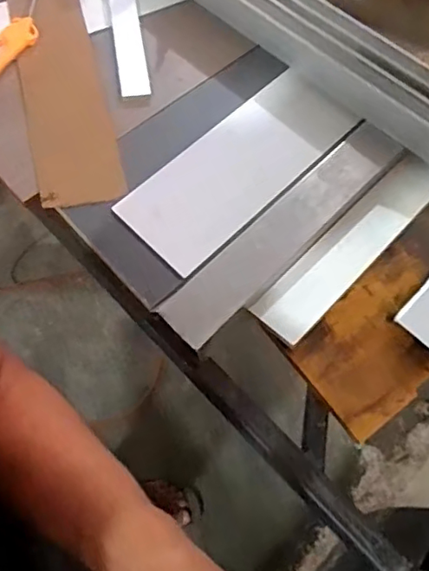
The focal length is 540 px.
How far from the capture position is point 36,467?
0.352 m

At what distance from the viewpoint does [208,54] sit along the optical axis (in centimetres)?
87.6

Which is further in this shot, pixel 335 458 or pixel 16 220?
pixel 16 220

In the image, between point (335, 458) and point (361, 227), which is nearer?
point (335, 458)

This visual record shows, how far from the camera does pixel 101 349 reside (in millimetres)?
1474

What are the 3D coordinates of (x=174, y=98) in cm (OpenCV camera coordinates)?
(-6.3, -30.0, 83.9)

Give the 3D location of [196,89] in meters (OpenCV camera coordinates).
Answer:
(-0.028, -0.315, 0.843)

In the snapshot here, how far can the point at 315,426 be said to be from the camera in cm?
69.4

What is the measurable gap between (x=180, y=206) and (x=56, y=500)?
0.481m

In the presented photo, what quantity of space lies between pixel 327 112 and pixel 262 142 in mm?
130

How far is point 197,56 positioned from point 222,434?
37.97 inches

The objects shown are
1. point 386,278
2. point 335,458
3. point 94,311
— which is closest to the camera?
point 335,458

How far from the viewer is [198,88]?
2.769ft

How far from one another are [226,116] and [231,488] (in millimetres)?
979

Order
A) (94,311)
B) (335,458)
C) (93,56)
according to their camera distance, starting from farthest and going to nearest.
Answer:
(94,311) → (93,56) → (335,458)

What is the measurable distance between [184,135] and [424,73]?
350mm

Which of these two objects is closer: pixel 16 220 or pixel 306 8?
pixel 306 8

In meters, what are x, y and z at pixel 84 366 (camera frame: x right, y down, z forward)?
(-0.350, 0.216, 1.467)

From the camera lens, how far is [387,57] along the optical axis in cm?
77.8

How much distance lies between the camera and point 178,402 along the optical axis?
4.842 feet

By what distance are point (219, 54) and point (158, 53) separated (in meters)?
0.104

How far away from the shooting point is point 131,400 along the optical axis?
4.840 feet

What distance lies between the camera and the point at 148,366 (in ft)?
4.855
